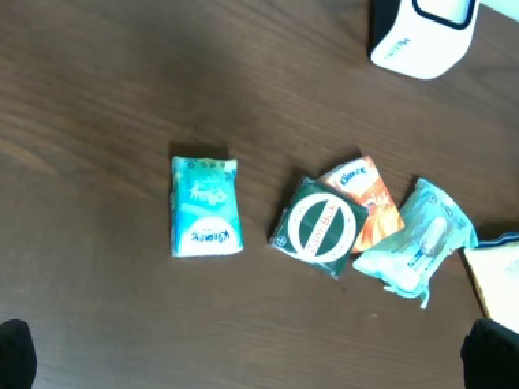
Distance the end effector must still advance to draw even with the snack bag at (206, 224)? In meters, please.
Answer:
0.214 meters.
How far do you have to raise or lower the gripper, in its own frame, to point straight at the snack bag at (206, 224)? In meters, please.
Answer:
Down 0.097 meters.
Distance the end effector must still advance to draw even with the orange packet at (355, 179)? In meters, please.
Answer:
0.283 meters.
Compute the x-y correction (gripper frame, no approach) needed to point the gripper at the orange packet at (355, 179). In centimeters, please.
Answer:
Right 9.6 centimeters, down 9.1 centimeters.
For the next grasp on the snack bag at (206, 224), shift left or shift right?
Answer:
Left.
